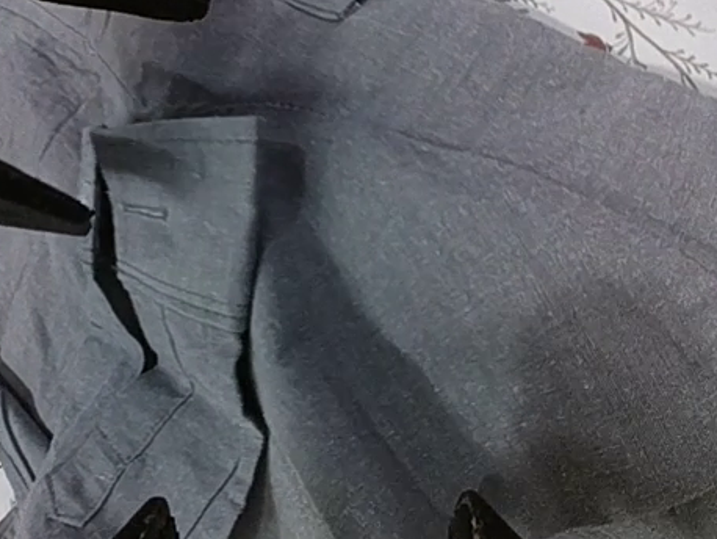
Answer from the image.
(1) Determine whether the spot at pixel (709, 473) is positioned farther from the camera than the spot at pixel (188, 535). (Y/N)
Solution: N.
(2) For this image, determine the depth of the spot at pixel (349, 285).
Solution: 132 mm or so.
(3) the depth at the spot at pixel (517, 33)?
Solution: Roughly 132 mm.
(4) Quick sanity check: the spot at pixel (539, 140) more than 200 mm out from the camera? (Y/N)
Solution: N.
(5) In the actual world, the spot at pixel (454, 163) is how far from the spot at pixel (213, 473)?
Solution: Close to 103 mm.
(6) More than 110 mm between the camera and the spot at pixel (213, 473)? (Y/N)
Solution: Y.
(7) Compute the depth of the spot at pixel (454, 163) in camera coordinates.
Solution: Estimated at 126 mm.
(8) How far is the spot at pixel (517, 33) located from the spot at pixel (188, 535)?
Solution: Roughly 162 mm.
